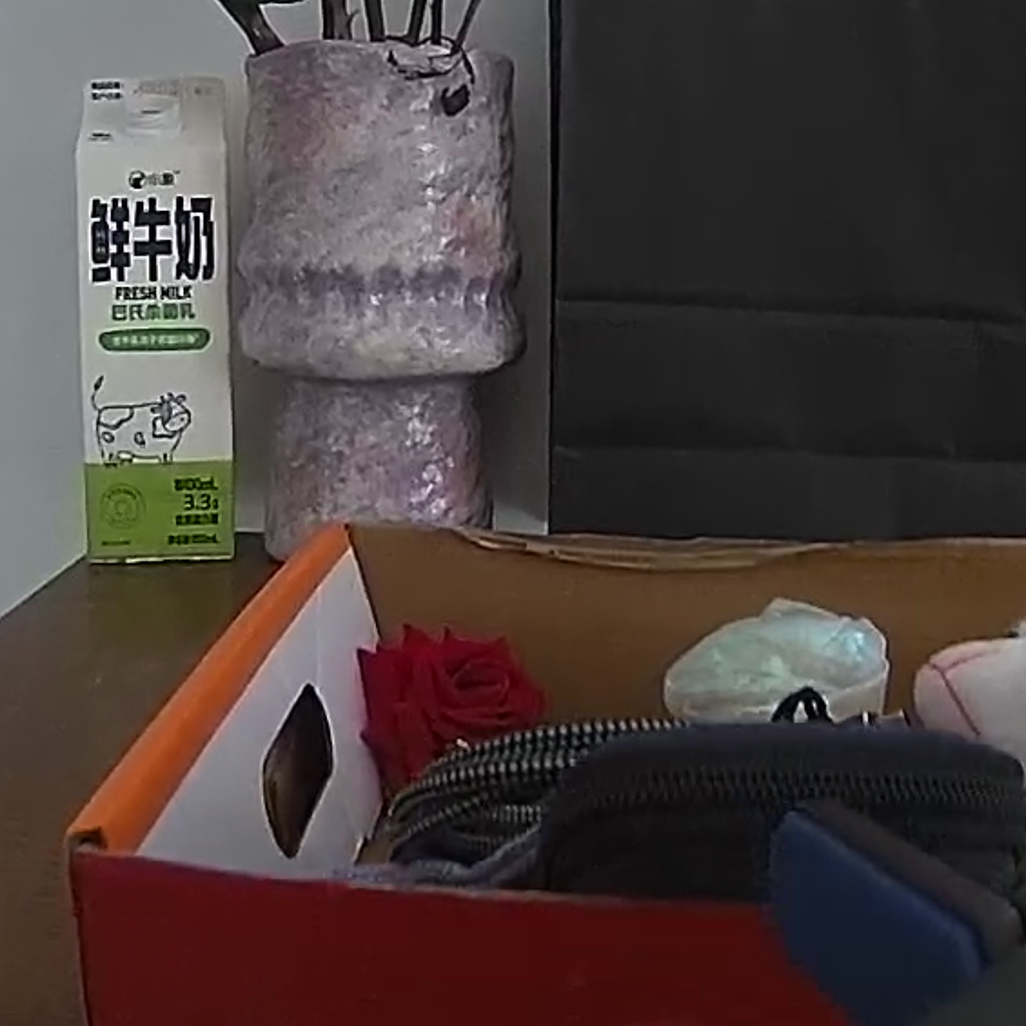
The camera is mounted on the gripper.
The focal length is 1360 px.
Is the orange-edged cardboard box seen at (286, 1021) more or less of a hazard to an arm working on the left side of the view than to one on the right?
more
If the orange-edged cardboard box seen at (286, 1021) were pushed directly away from the centre of the photo, which way would it move in the image, left or right?
left
